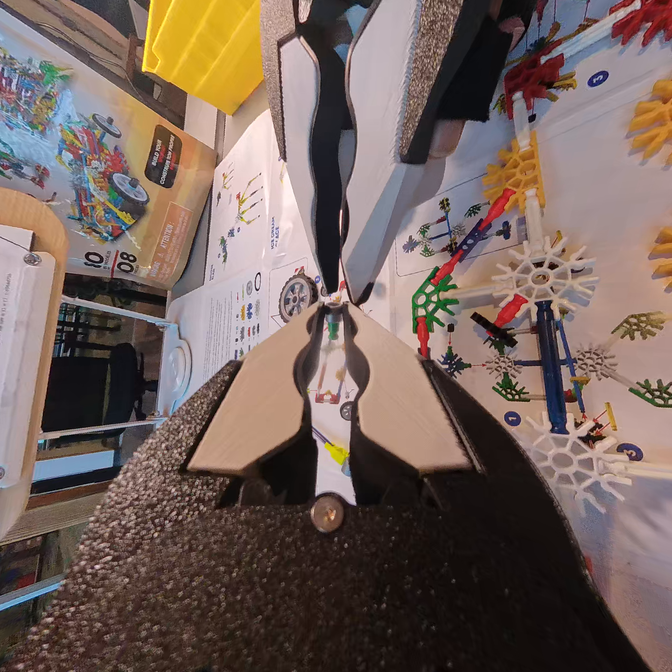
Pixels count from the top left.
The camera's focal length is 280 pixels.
> Compared with point (44,575), is the cardboard toy box at (109,174) closer to the camera? (yes/no)
yes
> Between point (586,549) and point (402,439), which is further from where the shot was taken?
point (586,549)
> Does point (657,226) or point (415,559) sit farther from the camera?
point (657,226)
> dist the cardboard toy box at (109,174) to the green rod at (333,331)? No need to be exact. Don't use digits.
thirty-nine centimetres
> Need depth of the green rod at (333,331) from the camera. No need to be exact. Don't use digits.
fifteen centimetres
> How far into the scene is point (372,21), counting from the camera? No need to be exact. Don't use digits.
nine centimetres
> How far does point (222,104) lie from the point of view of this shot? No need to be exact. Don't use digits.
thirty-seven centimetres
